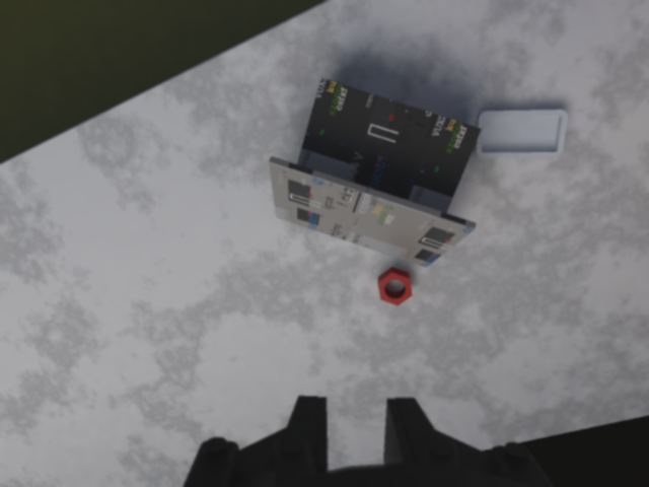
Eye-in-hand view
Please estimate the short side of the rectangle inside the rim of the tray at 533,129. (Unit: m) 0.03 m
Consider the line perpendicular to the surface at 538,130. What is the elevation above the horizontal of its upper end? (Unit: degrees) 90 deg
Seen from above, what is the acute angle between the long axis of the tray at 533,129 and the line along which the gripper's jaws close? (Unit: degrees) 3 deg
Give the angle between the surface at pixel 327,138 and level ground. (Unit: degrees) 0 deg
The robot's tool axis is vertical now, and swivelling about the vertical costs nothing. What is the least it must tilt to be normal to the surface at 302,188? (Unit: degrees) 54 deg
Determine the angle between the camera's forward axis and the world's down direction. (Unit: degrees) 20 deg
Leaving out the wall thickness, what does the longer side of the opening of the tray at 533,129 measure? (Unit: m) 0.06 m
